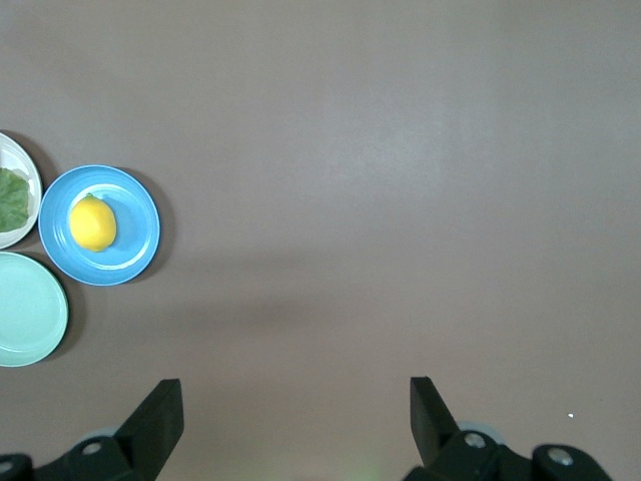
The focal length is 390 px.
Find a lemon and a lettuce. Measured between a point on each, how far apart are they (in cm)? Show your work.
Lemon: at (93, 221), depth ≈ 59.4 cm
Lettuce: at (11, 199), depth ≈ 64.1 cm
Gap in the image plane ≈ 17.1 cm
Depth gap = 64.1 - 59.4 = 4.7 cm
Distance = √(gap in the image plane² + depth gap²) = √(17.1² + 4.7²) = 17.7 cm
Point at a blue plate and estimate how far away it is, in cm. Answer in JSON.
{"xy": [135, 257], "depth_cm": 65.4}
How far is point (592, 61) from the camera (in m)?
0.611
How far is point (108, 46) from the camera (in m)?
0.619
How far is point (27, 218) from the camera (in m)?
0.644
